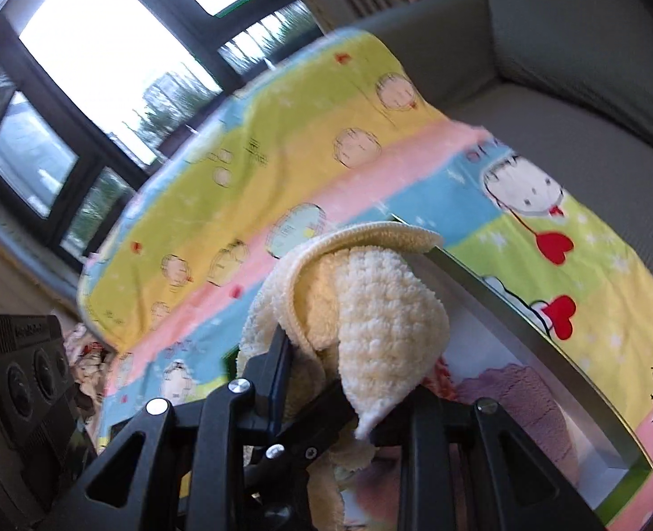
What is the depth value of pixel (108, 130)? Approx. 824 mm
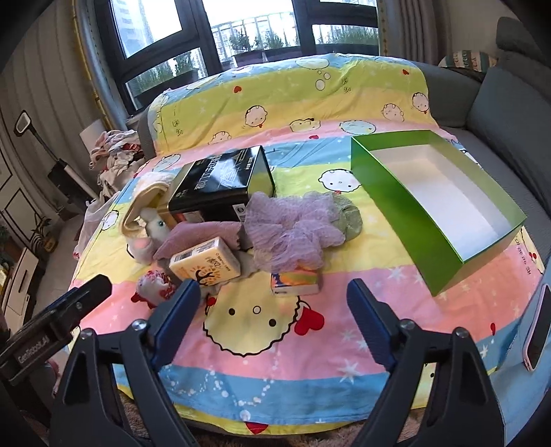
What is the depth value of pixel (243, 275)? Approx. 257 mm
